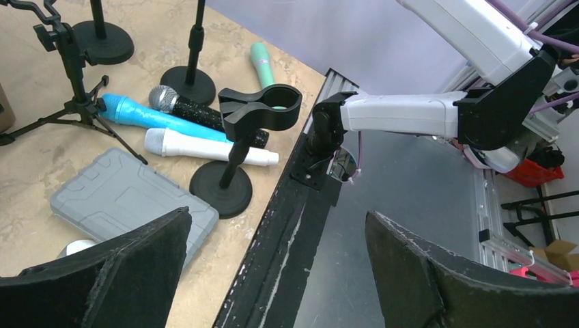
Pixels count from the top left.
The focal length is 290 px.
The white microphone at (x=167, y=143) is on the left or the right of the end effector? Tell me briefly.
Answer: Left!
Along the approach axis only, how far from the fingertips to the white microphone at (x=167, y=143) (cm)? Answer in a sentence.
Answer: It's 27.3 cm.
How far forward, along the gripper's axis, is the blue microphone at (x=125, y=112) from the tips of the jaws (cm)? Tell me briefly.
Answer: About 30.8 cm along the axis.
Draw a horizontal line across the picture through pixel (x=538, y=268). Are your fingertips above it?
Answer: Yes.
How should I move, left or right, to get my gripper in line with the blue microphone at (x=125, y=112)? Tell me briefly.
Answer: left
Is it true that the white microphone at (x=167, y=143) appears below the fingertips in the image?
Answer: No.
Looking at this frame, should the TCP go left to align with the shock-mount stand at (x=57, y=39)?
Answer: Yes
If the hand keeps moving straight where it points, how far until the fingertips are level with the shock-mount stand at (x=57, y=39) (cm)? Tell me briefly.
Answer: Estimated 25.2 cm.
